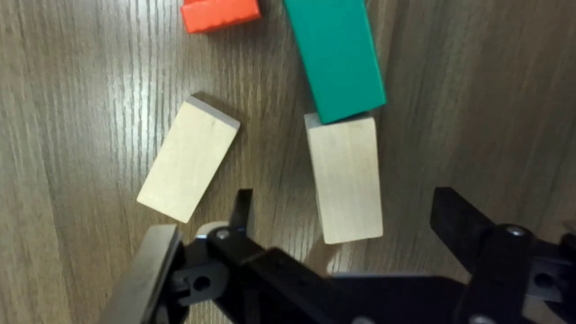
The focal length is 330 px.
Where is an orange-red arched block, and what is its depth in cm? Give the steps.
Pixel: (221, 16)
Opposite edges: (182, 16), (261, 16)
Apparent size = 261 - 182 = 79 px
Physical size ≈ 3.0 cm
Distance = focal length × physical size / apparent size = 330 × 3.0 / 79 = 12.5 cm
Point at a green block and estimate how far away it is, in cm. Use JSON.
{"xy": [337, 58], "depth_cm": 13.8}
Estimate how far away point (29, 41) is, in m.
0.156
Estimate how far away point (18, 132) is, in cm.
17.1
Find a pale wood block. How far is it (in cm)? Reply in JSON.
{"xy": [347, 180], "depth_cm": 16.2}
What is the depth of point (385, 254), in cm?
20.5
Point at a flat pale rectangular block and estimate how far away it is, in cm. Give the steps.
Pixel: (189, 159)
Opposite edges: (161, 212), (215, 108)
Apparent size = √((215 - 161)² + (212 - 108)²) = 117 px
Physical size ≈ 6.2 cm
Distance = focal length × physical size / apparent size = 330 × 6.2 / 117 = 17.5 cm
